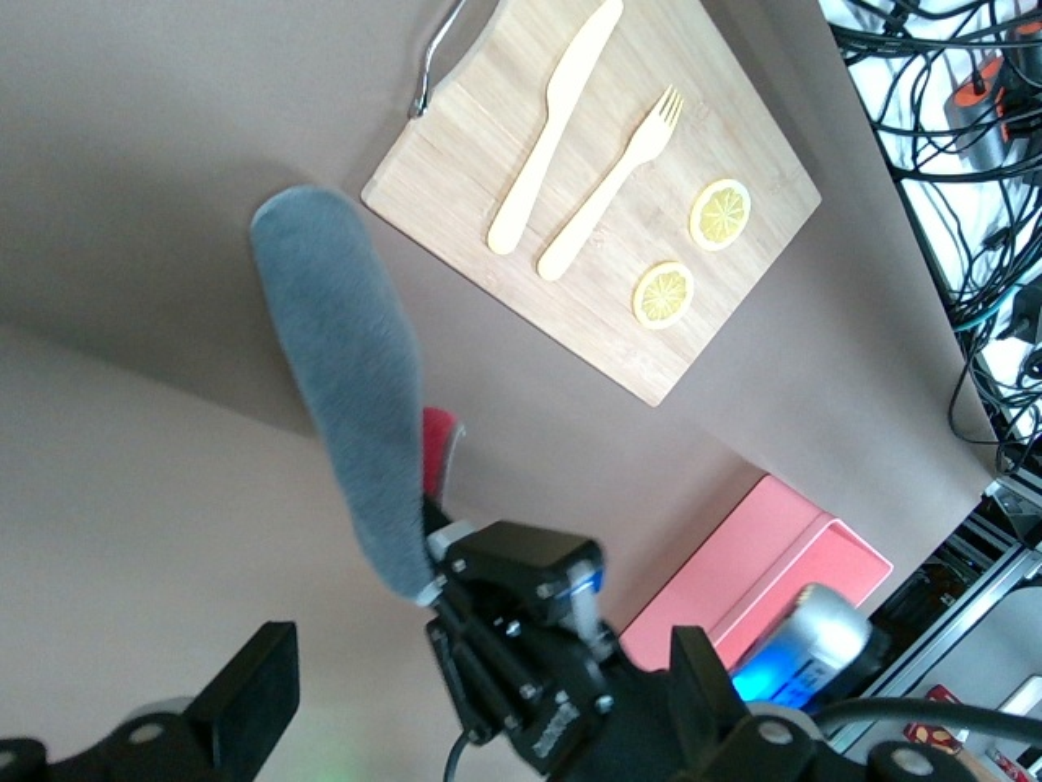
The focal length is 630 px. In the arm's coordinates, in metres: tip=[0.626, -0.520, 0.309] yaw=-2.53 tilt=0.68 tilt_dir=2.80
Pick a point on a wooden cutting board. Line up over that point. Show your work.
Wooden cutting board: at (440, 186)
Where the gripper would land: (296, 244)
Offset right in the picture ≈ 0.101 m
Offset up in the picture ≈ 0.015 m
Picture right, in the arm's axes = (cos(yaw), sin(yaw)) = (cos(-2.53), sin(-2.53)) = (-0.819, -0.574)
Picture up, in the arm's axes = (-sin(yaw), cos(yaw)) = (0.574, -0.819)
Move = offset right * picture right + offset up * picture up = 0.101 * (-0.819, -0.574) + 0.015 * (0.574, -0.819) = (-0.074, -0.070) m
Goal = tip + move = (0.626, -0.520) + (-0.074, -0.070) = (0.552, -0.590) m
Distance to move = sqrt((-0.074)^2 + (-0.070)^2) = 0.102 m
Already lined up (within 0.02 m)? 0.102 >= 0.02, so no
